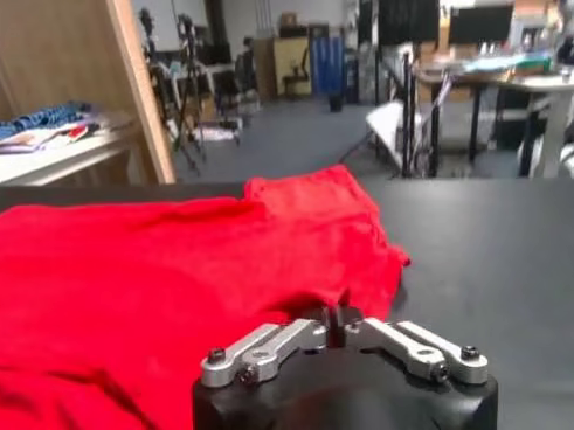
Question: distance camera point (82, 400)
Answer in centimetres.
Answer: 21.4 cm

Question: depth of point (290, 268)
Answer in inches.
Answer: 12.4 in

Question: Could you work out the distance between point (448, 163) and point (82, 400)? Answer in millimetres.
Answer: 3122 mm

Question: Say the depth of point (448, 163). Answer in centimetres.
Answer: 296.4 cm

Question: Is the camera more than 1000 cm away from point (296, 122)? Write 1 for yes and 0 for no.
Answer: 0

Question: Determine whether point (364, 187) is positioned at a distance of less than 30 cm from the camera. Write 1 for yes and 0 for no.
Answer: 0

